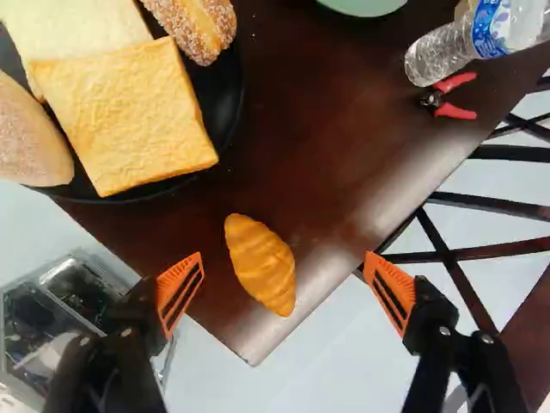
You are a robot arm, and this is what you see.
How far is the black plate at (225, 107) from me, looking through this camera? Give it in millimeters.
214

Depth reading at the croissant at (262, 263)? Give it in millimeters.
216

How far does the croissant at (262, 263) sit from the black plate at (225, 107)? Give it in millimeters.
167

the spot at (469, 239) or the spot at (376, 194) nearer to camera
spot at (376, 194)

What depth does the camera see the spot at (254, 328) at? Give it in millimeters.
270

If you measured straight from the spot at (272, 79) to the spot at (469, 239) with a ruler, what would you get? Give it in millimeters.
1794

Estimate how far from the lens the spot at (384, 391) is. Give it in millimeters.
1400

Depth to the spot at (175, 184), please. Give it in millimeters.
204

